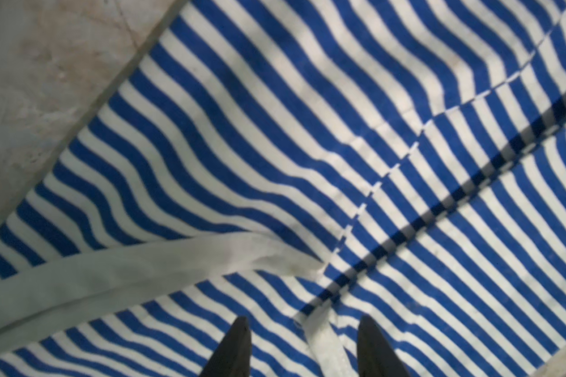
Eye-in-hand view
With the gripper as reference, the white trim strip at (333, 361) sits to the right.
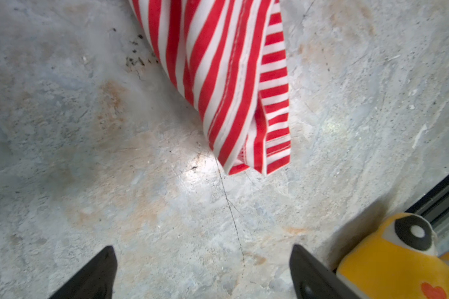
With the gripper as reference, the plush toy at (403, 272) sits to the right.
